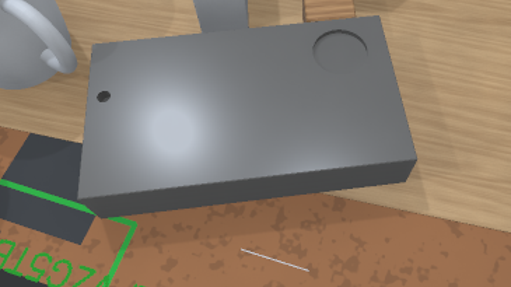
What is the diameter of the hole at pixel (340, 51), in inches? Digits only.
1.3
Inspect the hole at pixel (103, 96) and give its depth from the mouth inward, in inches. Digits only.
0.3
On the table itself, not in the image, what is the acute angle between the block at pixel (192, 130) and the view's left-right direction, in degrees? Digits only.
5
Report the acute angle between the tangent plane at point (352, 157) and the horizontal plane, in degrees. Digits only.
0
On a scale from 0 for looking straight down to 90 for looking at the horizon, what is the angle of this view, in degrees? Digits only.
26
